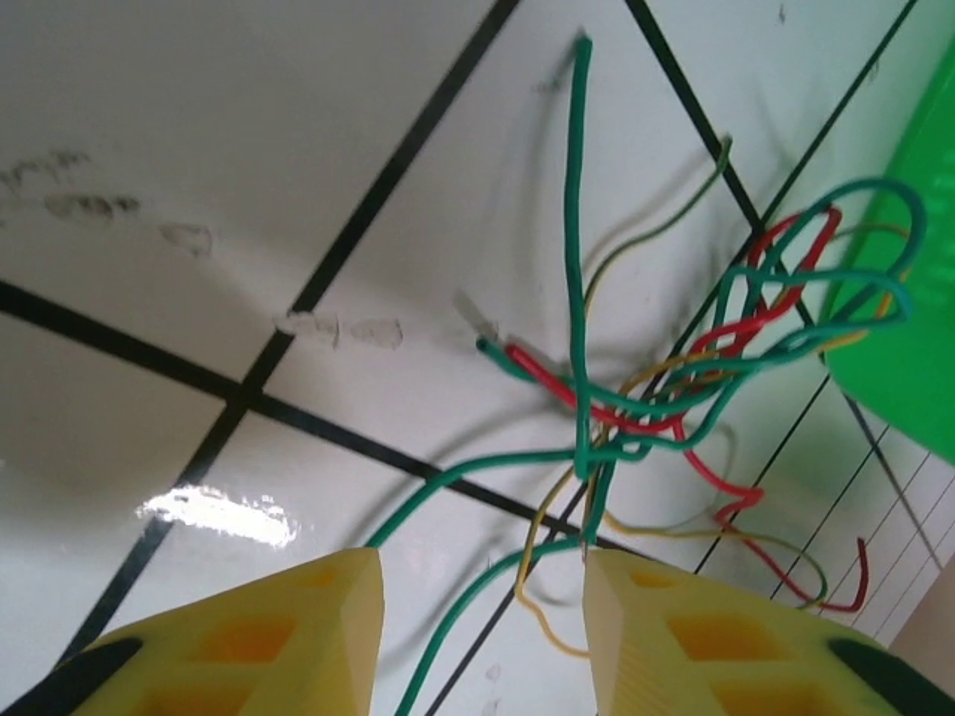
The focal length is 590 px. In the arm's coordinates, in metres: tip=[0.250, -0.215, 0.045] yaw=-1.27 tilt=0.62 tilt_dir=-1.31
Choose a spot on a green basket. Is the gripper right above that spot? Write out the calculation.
Green basket: at (897, 372)
Going straight down, the gripper lands at: (377, 461)
Error right in the picture ≈ 0.167 m
Error up in the picture ≈ -0.017 m (measured in the arm's xy plane; from this camera angle, the point appears above the landing spot)
Picture right, in the arm's axes = (cos(yaw), sin(yaw)) = (cos(-1.27), sin(-1.27)) = (0.296, -0.955)
Picture up, in the arm's axes = (-sin(yaw), cos(yaw)) = (0.955, 0.296)
Move = error right · picture right + error up · picture up = 0.167 · (0.296, -0.955) + (-0.017) · (0.955, 0.296) = (0.033, -0.165) m
New position = tip + move = (0.250, -0.215) + (0.033, -0.165) = (0.283, -0.380) m
Length of the move = √(0.033² + (-0.165)²) = 0.168 m
Lined up (within 0.02 m)? 0.168 ≥ 0.02, so no
